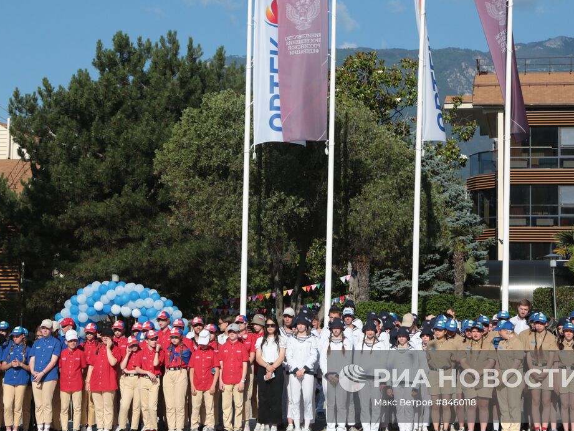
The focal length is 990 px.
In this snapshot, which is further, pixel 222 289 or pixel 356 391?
pixel 222 289

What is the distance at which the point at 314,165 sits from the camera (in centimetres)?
2666

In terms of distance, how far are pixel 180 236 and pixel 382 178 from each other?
6.68m

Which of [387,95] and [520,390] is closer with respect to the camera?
[520,390]

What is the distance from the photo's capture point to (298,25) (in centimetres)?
2131

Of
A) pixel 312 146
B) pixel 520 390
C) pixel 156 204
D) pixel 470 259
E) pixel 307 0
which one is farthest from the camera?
pixel 470 259

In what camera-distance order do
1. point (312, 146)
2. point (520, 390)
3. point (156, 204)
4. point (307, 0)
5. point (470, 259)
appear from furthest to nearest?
1. point (470, 259)
2. point (156, 204)
3. point (312, 146)
4. point (307, 0)
5. point (520, 390)

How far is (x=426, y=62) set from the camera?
71.8 feet

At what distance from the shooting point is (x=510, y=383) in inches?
563

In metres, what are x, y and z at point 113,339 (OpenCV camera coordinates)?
(-2.70, 1.93, 15.61)

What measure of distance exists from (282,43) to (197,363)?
860cm

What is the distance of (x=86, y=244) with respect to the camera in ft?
101

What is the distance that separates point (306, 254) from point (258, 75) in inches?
382

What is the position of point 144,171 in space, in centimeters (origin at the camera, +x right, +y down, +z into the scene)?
(-437, -135, 3080)

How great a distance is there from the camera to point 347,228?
26397 mm

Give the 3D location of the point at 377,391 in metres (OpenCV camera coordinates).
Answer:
(1.35, 2.62, 14.77)

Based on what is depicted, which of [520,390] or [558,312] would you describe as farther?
[558,312]

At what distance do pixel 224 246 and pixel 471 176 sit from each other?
825 inches

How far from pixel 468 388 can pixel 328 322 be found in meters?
2.47

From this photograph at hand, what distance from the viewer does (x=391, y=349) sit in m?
14.7

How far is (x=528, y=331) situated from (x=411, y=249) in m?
13.2

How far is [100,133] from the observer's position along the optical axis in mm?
31576

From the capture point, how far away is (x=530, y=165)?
44.3 meters
